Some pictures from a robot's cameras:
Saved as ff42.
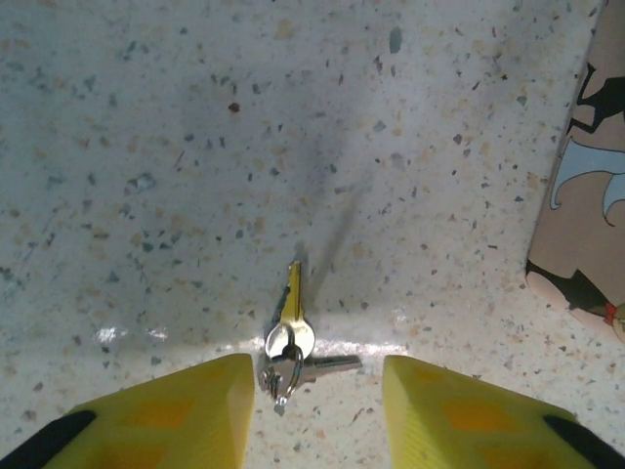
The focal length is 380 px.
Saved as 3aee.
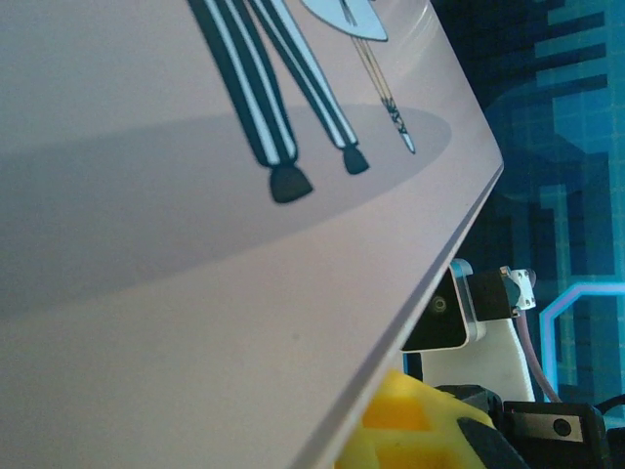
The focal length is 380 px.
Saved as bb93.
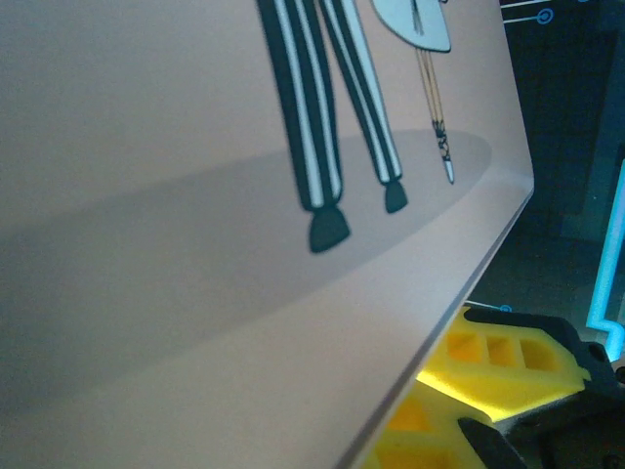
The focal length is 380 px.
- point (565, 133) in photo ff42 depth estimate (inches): 4.0
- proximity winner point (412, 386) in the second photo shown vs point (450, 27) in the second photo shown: point (412, 386) in the second photo shown
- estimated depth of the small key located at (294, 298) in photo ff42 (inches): 4.0
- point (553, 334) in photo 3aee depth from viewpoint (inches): 22.3
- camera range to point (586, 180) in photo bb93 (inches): 20.0
